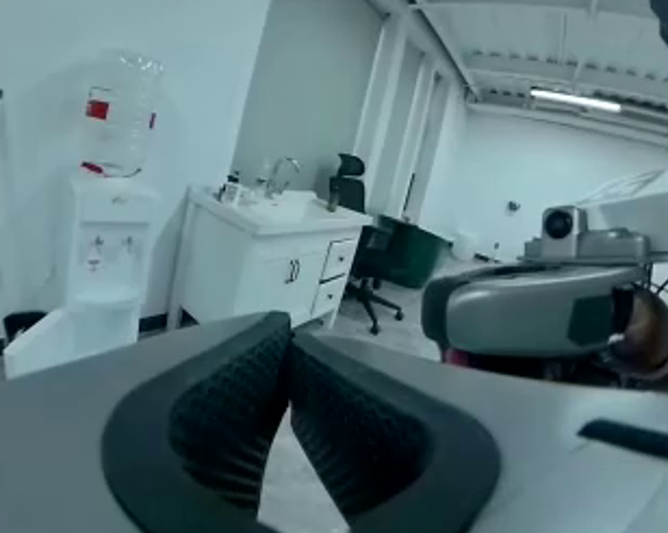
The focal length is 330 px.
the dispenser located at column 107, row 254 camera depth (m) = 1.00
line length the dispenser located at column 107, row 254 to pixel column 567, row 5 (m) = 3.51
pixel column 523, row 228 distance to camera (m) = 5.15
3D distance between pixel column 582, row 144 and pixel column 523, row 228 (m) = 1.67
